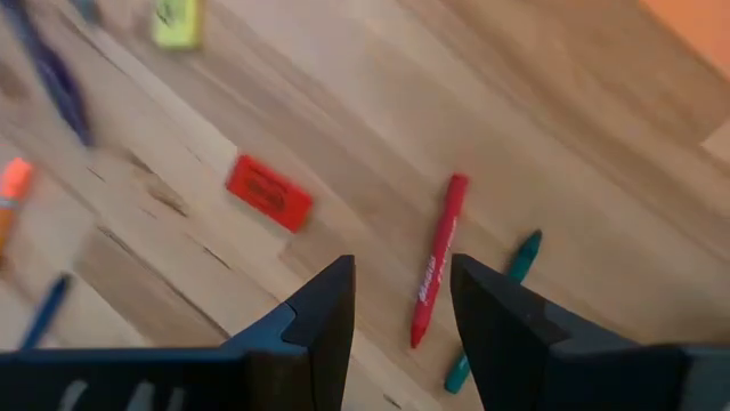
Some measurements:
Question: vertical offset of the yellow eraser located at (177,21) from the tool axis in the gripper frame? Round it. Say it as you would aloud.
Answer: up eight centimetres

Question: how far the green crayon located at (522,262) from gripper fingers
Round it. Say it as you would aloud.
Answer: eight centimetres

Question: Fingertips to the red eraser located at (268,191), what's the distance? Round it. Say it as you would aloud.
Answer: eleven centimetres

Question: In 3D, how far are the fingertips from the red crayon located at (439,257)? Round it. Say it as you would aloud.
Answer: seven centimetres

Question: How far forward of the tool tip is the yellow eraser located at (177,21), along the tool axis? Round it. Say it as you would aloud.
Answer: twelve centimetres

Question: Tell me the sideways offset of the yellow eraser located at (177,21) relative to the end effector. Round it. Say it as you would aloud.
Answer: left eleven centimetres

